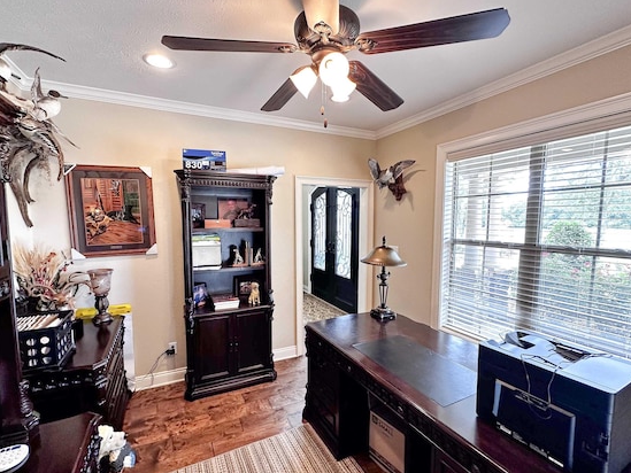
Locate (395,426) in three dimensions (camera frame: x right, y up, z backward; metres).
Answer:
(0.46, -1.09, -1.70)

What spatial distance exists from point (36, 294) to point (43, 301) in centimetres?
7

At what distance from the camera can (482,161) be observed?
2524mm

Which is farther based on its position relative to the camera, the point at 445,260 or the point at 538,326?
the point at 445,260

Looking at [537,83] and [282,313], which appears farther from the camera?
[282,313]

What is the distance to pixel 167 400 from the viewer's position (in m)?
2.53

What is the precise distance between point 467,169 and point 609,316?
1401mm

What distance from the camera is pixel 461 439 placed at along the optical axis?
1082 millimetres

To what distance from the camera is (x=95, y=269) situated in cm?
241

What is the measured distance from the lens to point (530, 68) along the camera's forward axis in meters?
2.08

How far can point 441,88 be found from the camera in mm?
2410

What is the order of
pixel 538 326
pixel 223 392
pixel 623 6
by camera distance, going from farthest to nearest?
pixel 223 392 > pixel 538 326 > pixel 623 6

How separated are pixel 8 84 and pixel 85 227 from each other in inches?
41.4

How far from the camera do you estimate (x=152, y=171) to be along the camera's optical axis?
8.52ft

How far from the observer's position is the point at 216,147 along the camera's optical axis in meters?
2.86

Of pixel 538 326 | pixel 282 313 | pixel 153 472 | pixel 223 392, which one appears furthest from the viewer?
pixel 282 313

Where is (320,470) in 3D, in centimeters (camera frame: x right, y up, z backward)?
(3, -147, -185)

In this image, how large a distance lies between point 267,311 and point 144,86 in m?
2.14

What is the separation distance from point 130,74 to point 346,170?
2.21 metres

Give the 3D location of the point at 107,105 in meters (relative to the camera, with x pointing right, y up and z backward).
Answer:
(-1.72, 1.08, -2.43)

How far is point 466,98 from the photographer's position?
2.52m

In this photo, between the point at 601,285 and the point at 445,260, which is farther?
the point at 445,260

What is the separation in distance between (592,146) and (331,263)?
3793 millimetres
